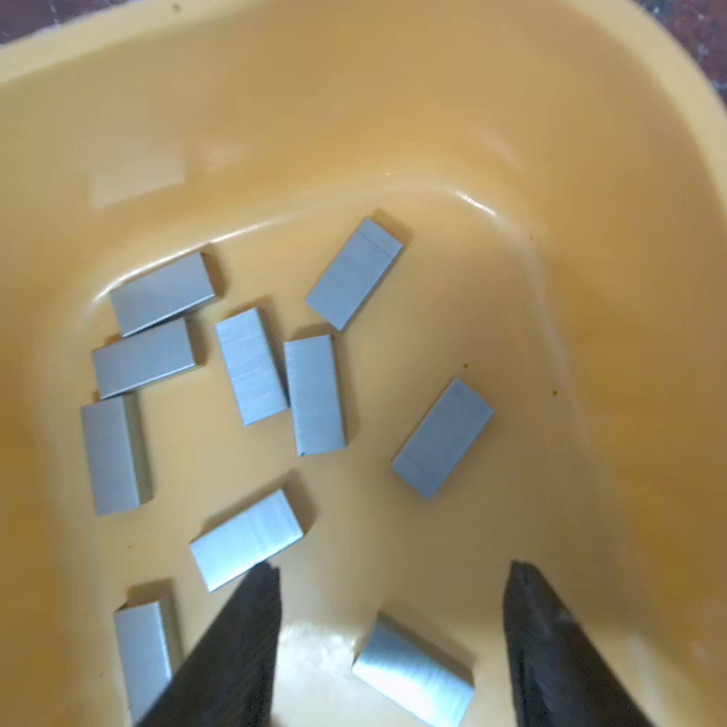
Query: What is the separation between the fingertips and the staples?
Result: Approximately 47 mm
